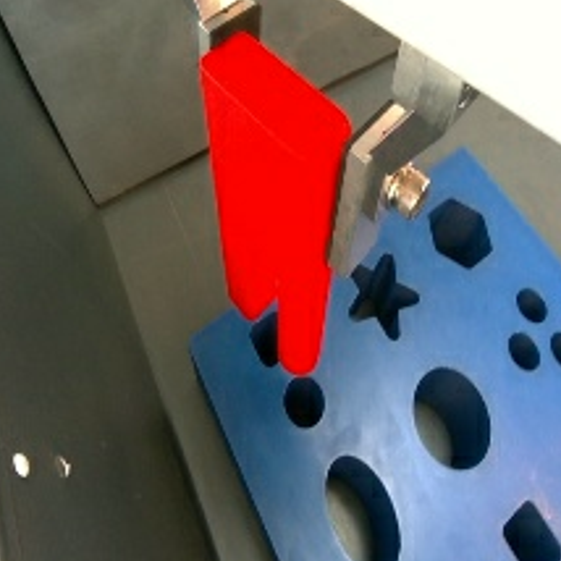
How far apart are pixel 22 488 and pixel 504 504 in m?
0.221

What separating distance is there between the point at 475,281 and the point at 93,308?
238 millimetres

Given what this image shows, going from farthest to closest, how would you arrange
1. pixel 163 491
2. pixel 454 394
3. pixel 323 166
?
pixel 454 394
pixel 163 491
pixel 323 166

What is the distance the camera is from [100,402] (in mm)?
199

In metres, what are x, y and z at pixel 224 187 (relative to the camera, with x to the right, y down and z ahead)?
(-0.021, -0.026, 0.149)

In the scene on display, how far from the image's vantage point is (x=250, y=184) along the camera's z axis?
135 mm

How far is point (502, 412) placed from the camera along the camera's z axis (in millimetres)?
237

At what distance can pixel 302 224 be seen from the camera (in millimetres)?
125

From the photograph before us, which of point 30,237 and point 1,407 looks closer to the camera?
point 1,407

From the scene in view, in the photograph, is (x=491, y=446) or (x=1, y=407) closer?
(x=1, y=407)

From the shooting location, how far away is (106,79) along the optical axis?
30.7cm

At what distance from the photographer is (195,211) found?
334 millimetres

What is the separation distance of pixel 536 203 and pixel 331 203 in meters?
0.319

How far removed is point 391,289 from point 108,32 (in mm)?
251

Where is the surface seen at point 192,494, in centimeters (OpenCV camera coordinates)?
(-5.5, 10.0, 25.4)

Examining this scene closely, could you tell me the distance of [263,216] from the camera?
0.139 meters

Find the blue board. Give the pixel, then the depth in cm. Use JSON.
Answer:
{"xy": [470, 313], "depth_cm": 25.9}

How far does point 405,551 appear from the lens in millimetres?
206
